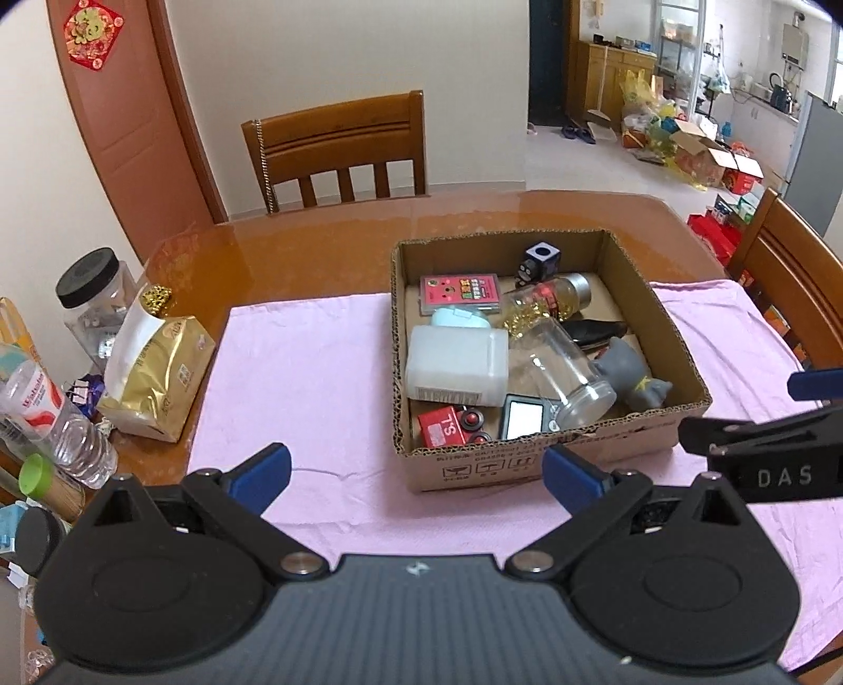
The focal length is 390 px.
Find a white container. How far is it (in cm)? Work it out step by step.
Location: (452, 364)
Edges: (407, 363), (508, 368)
Size in the image = √((508 - 407)² + (368 - 363)²) = 101 px
Real size ≈ 8.1 cm
Distance = focal length · real size / size in the image = 390 · 8.1 / 101 = 31.3 cm
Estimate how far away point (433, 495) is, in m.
0.305
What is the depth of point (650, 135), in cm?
258.2
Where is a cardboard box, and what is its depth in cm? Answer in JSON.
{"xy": [621, 293], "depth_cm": 39.1}
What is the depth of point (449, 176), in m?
2.072
